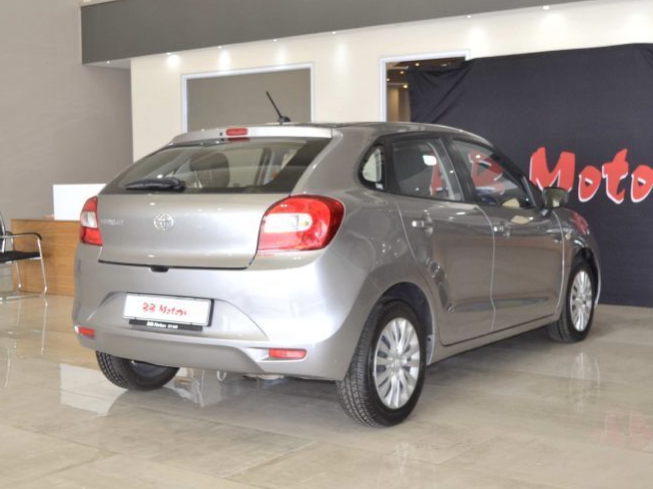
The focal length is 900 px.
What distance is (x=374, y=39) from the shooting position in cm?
1025

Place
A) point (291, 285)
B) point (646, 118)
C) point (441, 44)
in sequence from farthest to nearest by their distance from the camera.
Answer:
point (441, 44)
point (646, 118)
point (291, 285)

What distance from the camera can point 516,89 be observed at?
8843 mm

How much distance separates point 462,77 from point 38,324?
188 inches

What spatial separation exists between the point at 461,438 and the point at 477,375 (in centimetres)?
130

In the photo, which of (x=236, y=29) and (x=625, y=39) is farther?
(x=236, y=29)

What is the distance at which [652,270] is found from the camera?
26.4ft

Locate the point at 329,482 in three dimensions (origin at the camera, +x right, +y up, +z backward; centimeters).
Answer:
(1, -87, -331)

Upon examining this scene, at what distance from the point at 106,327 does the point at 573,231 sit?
320 cm

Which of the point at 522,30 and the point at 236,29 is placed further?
the point at 236,29

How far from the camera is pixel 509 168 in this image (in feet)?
17.6

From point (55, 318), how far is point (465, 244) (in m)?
4.44

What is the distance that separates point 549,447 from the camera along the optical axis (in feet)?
12.2

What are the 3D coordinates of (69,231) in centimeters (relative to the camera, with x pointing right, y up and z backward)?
(-274, 14, -961)

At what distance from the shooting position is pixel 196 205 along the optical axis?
383 cm

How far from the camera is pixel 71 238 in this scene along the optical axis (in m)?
9.60

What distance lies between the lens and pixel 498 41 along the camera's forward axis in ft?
30.5

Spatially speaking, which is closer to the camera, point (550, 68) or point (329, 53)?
point (550, 68)

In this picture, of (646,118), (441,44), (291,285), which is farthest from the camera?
(441,44)

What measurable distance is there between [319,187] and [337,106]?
704cm

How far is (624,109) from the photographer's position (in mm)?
8200

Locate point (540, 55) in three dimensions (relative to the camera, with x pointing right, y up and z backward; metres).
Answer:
(2.06, 1.82, -8.69)

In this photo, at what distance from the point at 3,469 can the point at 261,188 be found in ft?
4.94
